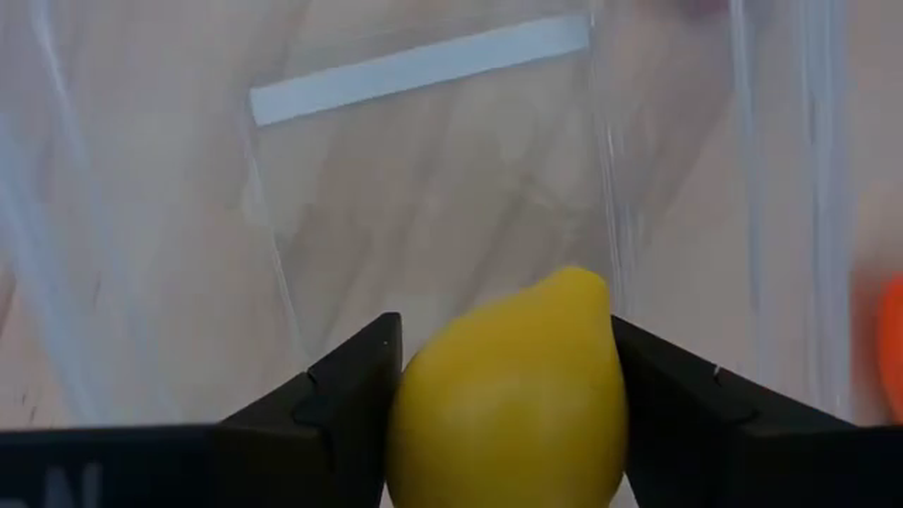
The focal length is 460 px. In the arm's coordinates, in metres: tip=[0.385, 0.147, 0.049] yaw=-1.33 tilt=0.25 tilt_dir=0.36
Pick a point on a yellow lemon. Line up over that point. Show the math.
Yellow lemon: pixel (508, 387)
Going straight down, the gripper lands at: (496, 337)
Error right in the image ≈ 0.000 m
Error up in the image ≈ 0.002 m
Image right, in the arm's axes = (cos(yaw), sin(yaw)) = (cos(-1.33), sin(-1.33)) = (0.238, -0.971)
Image up, in the arm's axes = (-sin(yaw), cos(yaw)) = (0.971, 0.238)
Move = error right × image right + error up × image up = 0.000 × (0.238, -0.971) + 0.002 × (0.971, 0.238) = (0.002, 0.000) m
Goal = tip + move = (0.385, 0.147) + (0.002, 0.000) = (0.387, 0.147) m
Length of the move = √(0.002² + 0.000²) = 0.002 m
Lined up before the move (within 0.02 m)? 0.002 < 0.02, so yes
